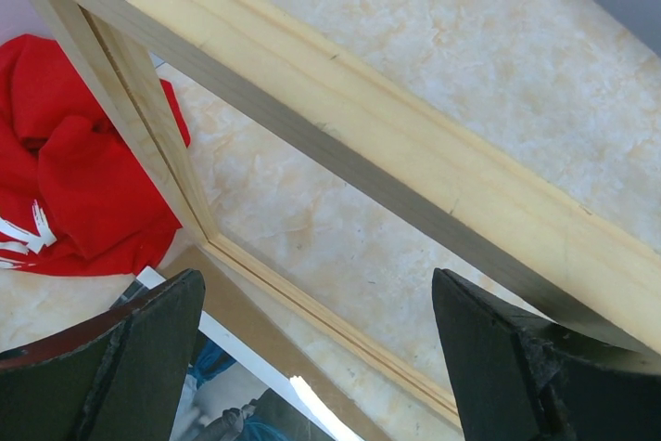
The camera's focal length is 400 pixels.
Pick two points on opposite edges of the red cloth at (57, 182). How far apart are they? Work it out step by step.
True span: about 21.8 cm
Edges: (0, 48), (96, 274)
Apparent span = sqrt((96 - 0)^2 + (274 - 48)^2) = 246 px
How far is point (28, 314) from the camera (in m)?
0.370
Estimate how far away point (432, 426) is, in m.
0.385
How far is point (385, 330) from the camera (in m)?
0.405
